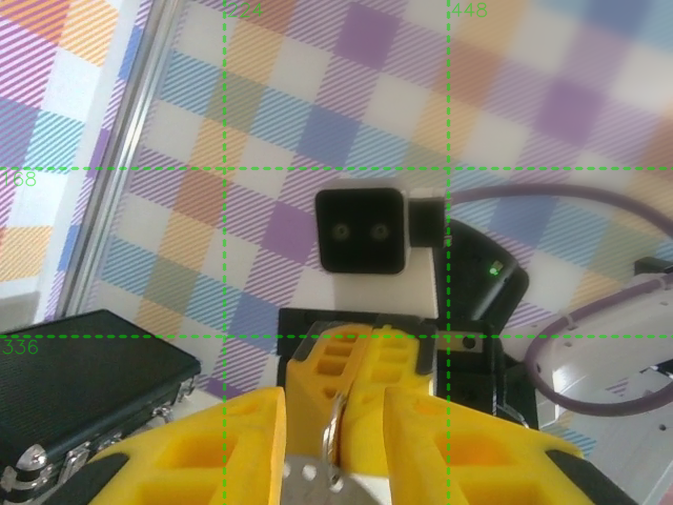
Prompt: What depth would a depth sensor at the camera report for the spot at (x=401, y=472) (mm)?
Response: 75 millimeters

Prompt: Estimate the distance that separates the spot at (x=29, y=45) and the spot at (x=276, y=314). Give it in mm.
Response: 518 millimeters

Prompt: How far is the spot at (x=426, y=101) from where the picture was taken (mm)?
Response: 685 millimeters

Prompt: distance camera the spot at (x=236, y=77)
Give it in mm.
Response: 713 millimeters

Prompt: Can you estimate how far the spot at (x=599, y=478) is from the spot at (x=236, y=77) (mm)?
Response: 764 millimeters

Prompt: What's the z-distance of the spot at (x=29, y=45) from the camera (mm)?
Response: 512 millimeters

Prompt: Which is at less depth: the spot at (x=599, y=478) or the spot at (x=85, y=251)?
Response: the spot at (x=599, y=478)

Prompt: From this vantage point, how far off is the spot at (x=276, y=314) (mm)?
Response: 746 millimeters

